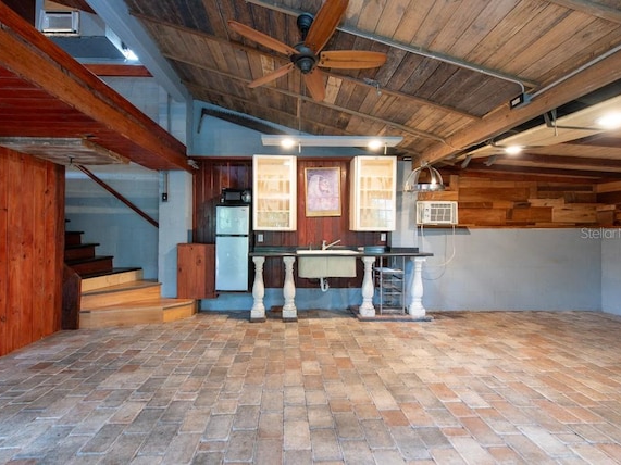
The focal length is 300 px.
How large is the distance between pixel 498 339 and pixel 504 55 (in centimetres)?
300

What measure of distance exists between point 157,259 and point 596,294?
7.23 metres

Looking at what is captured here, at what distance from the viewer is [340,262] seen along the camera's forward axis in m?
4.33

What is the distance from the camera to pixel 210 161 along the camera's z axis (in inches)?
190

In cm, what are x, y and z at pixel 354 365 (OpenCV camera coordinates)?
(40, 124, 286)

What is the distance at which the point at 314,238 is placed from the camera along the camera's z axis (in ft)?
16.1

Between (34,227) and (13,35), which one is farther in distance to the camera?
(34,227)

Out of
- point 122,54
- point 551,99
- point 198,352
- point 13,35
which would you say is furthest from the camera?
point 122,54

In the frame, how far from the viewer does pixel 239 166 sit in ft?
16.0

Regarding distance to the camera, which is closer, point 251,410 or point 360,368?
point 251,410

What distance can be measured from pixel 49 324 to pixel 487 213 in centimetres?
631

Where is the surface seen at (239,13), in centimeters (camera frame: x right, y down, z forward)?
(-59, -182, 250)

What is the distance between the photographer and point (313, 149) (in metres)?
4.95

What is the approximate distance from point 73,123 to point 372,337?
3.66 metres

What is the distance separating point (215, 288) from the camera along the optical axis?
4.38 meters

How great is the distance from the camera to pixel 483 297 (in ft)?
16.6

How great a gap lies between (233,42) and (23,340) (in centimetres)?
374

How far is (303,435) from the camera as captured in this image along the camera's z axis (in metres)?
1.87

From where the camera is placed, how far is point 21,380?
2.39m

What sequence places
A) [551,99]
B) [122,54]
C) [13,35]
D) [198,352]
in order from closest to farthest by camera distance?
1. [13,35]
2. [551,99]
3. [198,352]
4. [122,54]

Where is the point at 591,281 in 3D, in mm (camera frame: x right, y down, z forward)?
(4569, 808, 5182)

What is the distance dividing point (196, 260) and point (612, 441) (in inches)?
173

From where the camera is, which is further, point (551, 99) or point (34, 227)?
point (34, 227)
